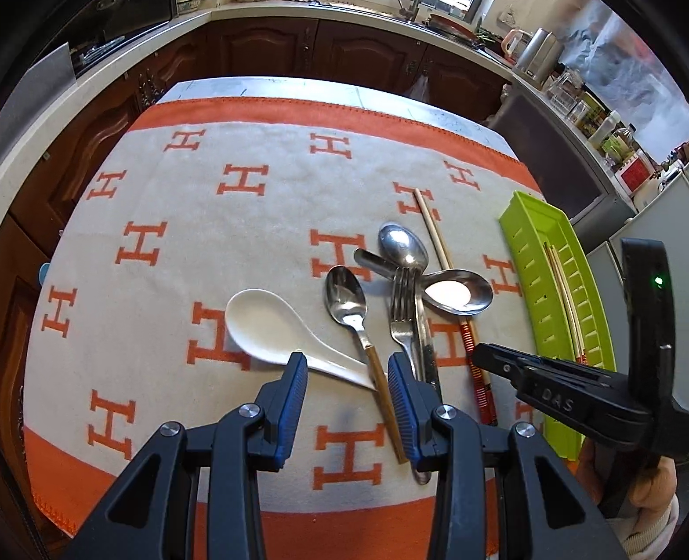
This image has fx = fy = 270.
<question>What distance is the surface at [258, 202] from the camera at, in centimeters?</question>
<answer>Roughly 22.5 cm</answer>
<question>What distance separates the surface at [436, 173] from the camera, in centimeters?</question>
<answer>Roughly 30.1 cm</answer>
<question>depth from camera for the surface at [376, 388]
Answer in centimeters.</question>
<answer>Roughly 16.9 cm</answer>
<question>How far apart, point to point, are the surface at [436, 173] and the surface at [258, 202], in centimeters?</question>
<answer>Roughly 21.2 cm</answer>
